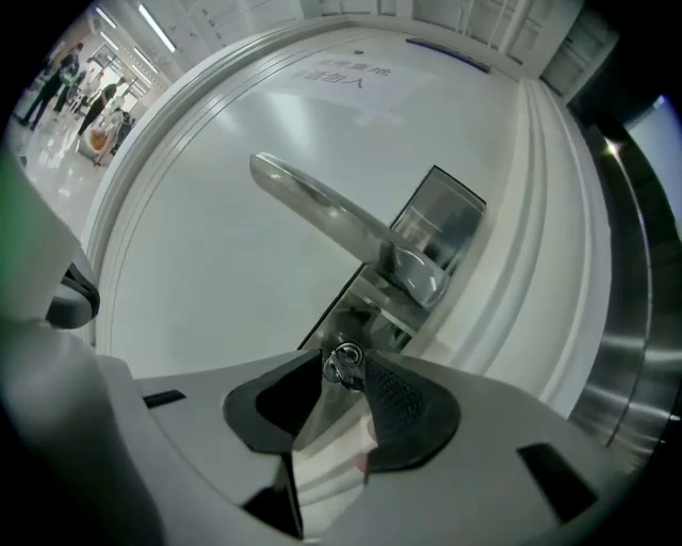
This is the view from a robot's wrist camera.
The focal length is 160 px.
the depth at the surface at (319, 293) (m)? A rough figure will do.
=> 0.14
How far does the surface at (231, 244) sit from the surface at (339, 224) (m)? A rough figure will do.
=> 0.14
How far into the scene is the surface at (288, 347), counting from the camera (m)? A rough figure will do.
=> 0.14
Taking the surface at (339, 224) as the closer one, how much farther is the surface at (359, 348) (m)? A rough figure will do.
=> 0.04
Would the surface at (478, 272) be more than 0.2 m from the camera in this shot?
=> no
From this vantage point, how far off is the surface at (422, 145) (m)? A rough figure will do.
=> 0.15
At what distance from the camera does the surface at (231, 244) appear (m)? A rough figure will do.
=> 0.16
